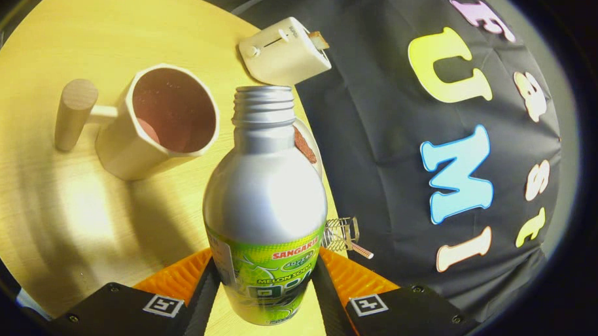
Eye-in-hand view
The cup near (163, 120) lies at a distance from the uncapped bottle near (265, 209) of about 16.4 centimeters.
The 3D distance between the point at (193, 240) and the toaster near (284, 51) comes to 41.0 centimeters.
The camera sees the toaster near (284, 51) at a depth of 37.1 centimeters.
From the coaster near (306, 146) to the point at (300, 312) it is 42.1 centimeters.
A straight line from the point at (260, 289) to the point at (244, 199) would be 6.4 centimeters long.
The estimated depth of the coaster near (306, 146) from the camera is 49.3 centimeters.
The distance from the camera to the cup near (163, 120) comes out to 17.3 centimeters.
